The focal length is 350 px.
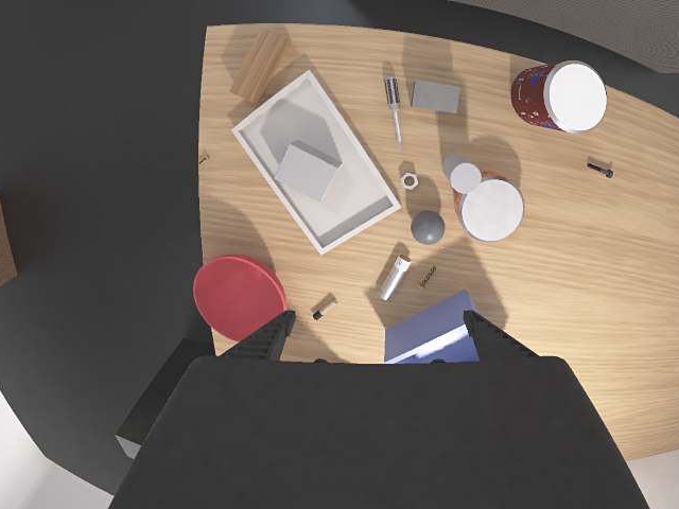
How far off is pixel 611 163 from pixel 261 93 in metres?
0.47

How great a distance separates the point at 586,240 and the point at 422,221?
252mm

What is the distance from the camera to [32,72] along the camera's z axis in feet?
4.07

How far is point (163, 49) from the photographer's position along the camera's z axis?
3.795ft

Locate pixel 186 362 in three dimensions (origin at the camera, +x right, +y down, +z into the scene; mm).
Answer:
(-759, 520, 1577)

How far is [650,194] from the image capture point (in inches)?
14.54

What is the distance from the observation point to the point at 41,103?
1.31 m

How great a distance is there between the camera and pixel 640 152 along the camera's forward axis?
35.0 centimetres

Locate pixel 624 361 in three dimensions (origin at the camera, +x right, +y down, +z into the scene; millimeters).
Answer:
(530, 205, 491)

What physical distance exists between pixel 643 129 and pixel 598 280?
9.41 inches

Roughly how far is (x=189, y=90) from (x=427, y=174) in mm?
1202

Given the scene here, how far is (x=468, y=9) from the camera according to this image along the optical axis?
3.162 ft

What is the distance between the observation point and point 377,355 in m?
0.54

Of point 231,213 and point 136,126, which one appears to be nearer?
point 231,213

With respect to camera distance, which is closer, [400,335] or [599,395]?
[400,335]

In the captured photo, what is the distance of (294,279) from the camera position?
19.88 inches

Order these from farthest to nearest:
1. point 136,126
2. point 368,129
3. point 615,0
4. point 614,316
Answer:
point 136,126 → point 615,0 → point 614,316 → point 368,129
